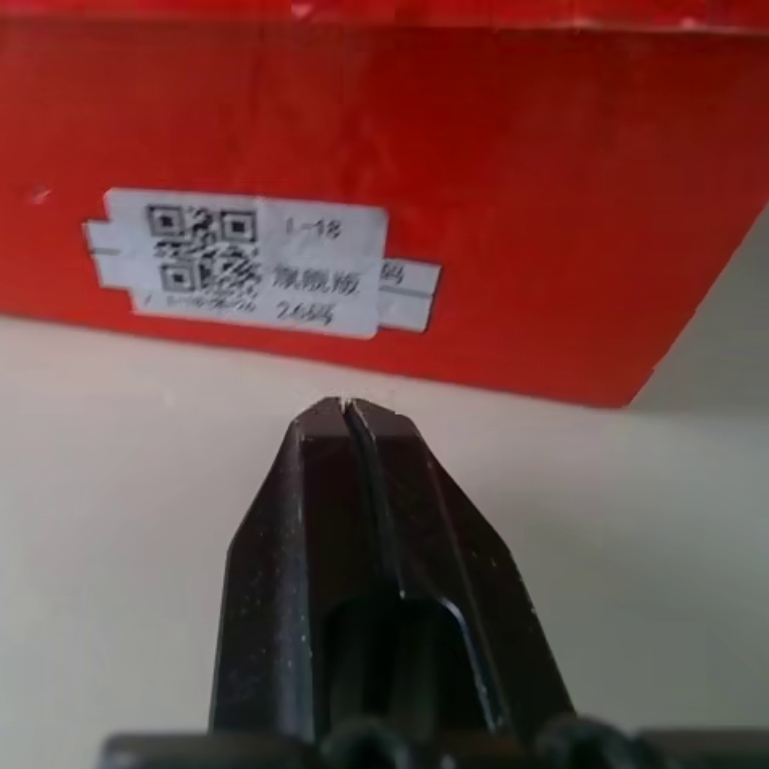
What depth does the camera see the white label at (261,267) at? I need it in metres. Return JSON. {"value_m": 0.125}
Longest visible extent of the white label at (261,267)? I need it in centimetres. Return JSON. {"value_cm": 7.0}
